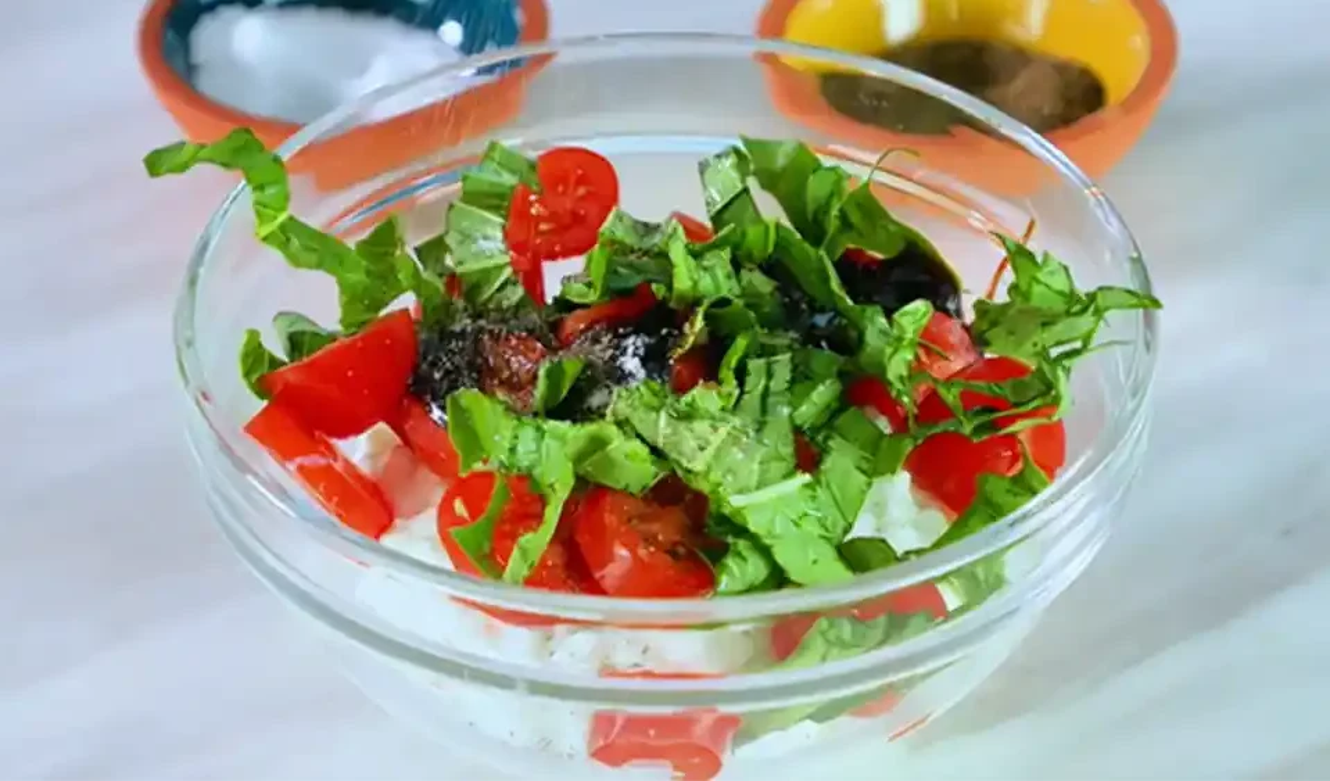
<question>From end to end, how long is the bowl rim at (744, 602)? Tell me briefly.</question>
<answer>Somewhere around 0.144 m.</answer>
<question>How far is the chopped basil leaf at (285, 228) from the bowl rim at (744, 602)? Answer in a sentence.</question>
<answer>They're about 0.120 m apart.</answer>
